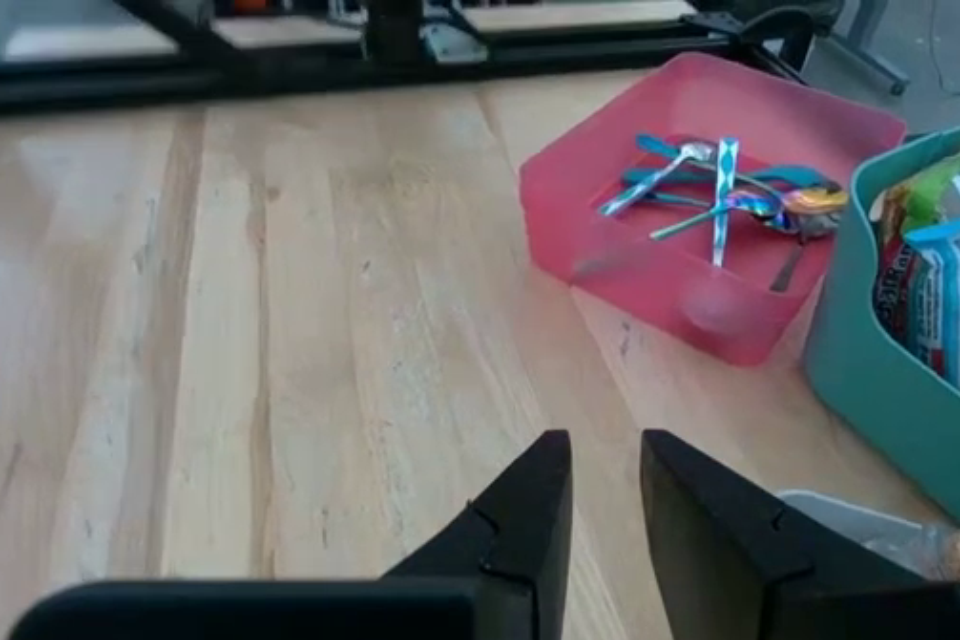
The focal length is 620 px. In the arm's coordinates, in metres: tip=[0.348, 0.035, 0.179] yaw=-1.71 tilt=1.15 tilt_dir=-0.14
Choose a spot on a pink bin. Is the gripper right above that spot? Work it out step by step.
Pink bin: at (695, 211)
Where the gripper would land: below the image
Offset right in the image: about 0.105 m
Offset up in the image: about 0.345 m
Image right, in the arm's axes = (cos(yaw), sin(yaw)) = (cos(-1.71), sin(-1.71)) = (-0.139, -0.990)
Image up, in the arm's axes = (-sin(yaw), cos(yaw)) = (0.990, -0.139)
Move = offset right * image right + offset up * image up = 0.105 * (-0.139, -0.990) + 0.345 * (0.990, -0.139) = (0.327, -0.152) m
New position = tip + move = (0.348, 0.035) + (0.327, -0.152) = (0.675, -0.117) m
Length of the move = sqrt(0.327^2 + (-0.152)^2) = 0.361 m
Lined up (within 0.02 m)? 0.361 >= 0.02, so no
